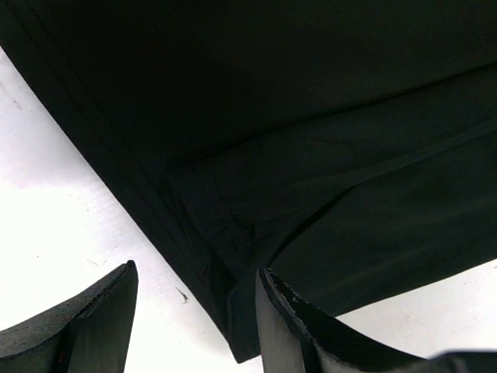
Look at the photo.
<question>Tell me how far the end effector's fingertips are from the dark fabric at (330, 136).
a) 8.8 cm b) 13.8 cm</question>
<answer>a) 8.8 cm</answer>
